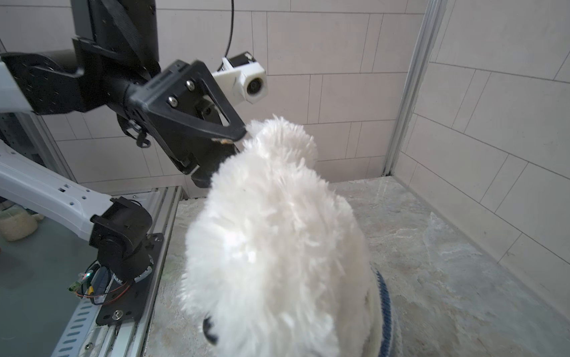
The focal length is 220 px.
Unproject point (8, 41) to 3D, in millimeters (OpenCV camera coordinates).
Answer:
(-608, -281, 493)

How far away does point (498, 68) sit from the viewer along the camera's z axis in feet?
1.706

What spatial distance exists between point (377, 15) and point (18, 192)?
2.699ft

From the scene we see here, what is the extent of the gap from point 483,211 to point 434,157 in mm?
184

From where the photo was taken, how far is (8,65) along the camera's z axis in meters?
0.223

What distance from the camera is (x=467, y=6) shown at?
0.579m

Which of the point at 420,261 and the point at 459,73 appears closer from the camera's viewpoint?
the point at 420,261

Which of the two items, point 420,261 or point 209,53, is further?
point 209,53

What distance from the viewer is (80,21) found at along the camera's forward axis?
0.730 feet

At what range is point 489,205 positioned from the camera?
53.9 centimetres

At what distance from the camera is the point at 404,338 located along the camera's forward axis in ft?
1.192

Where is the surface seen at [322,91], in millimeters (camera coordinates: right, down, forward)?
(108, -239, 693)

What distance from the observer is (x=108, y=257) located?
36.6 centimetres

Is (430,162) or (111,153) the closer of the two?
(111,153)

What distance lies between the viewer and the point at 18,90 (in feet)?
0.769

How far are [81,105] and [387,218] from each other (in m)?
0.646

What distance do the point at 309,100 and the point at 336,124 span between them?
11.8 centimetres

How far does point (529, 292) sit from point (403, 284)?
0.250 meters

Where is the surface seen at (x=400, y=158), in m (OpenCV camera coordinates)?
(0.400, -0.061, 0.806)

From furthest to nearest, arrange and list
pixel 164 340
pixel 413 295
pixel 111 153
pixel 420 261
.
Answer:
pixel 111 153
pixel 420 261
pixel 413 295
pixel 164 340

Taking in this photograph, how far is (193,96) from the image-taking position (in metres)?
0.207

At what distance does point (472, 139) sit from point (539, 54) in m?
0.173

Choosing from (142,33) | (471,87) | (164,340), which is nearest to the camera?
(142,33)
